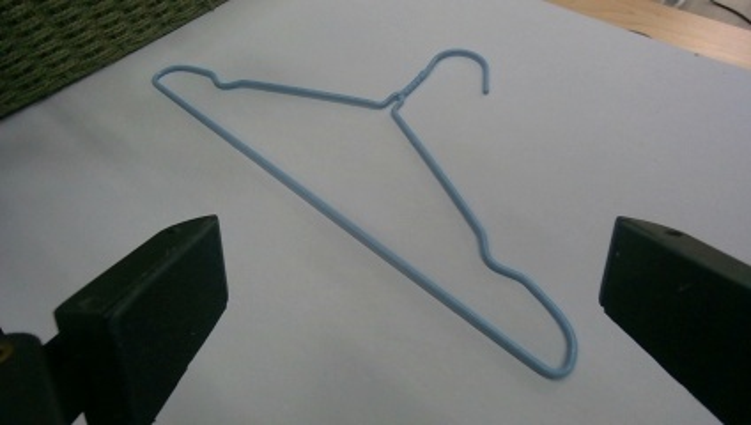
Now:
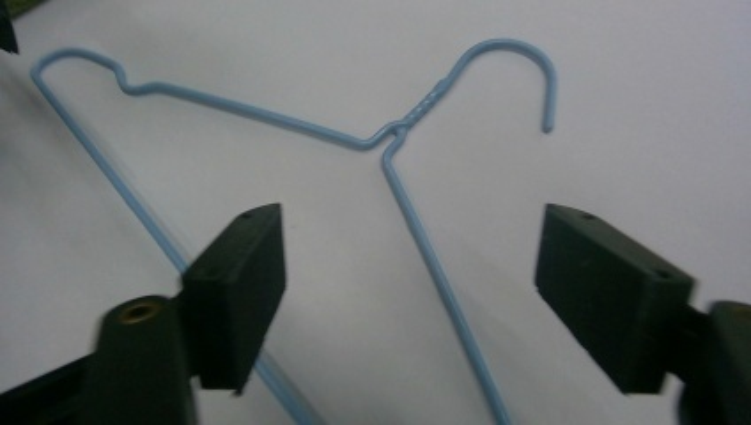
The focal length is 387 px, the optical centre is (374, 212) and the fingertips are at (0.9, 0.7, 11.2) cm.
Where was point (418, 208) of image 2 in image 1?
[417, 134]
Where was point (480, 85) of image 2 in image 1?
[445, 73]
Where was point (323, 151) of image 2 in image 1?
[354, 110]
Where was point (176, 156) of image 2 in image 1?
[260, 119]
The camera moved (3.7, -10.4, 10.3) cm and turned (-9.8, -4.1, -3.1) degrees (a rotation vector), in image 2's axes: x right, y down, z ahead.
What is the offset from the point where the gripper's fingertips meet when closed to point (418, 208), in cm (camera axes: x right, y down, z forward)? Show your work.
Match in image 1: (417, 134)
Lens distortion: small
Corrected for the turn = (417, 134) rotated by (9.8, 4.1, 3.1) degrees = (455, 64)
Parallax in y = 64 - 208 = -144 px
Pixels from centre = 64 - 212 = -148 px
Depth = (focal length * move down - pixels from centre * move ahead) / parallax = (387 * (-10.4) - (-148) * 10.3) / (-144) = (-4024.8 - (-1524.4)) / (-144) = -2500.4 / (-144) = 17.4 cm
Right of the camera = (x - centre x) * depth / focal length = (418 - 374) * 17.4 / 387 = 2.0 cm
Down from the camera = (y - centre y) * depth / focal length = (208 - 212) * 17.4 / 387 = -0.2 cm
From the fingertips = (right, down, depth) - fingertips = (2.0, -0.2, 17.4) - (0.9, 0.7, 11.2) = (1.1, -0.9, 6.2) cm
Would the fingertips close on that exact spot? no
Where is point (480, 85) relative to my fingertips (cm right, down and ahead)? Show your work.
Match in image 1: (445, 73)
Lens distortion: small
Corrected for the turn = (445, 73) rotated by (9.8, 4.1, 3.1) degrees = (491, -5)
Parallax in y = -5 - 85 = -90 px
Pixels from centre = -5 - 212 = -217 px
Depth = (focal length * move down - pixels from centre * move ahead) / parallax = (387 * (-10.4) - (-217) * 10.3) / (-90) = (-4024.8 - (-2235.1)) / (-90) = -1789.7 / (-90) = 19.9 cm
Right of the camera = (x - centre x) * depth / focal length = (480 - 374) * 19.9 / 387 = 5.5 cm
Down from the camera = (y - centre y) * depth / focal length = (85 - 212) * 19.9 / 387 = -6.5 cm
From the fingertips = (right, down, depth) - fingertips = (5.5, -6.5, 19.9) - (0.9, 0.7, 11.2) = (4.6, -7.2, 8.7) cm
Would the fingertips close on that exact spot? no
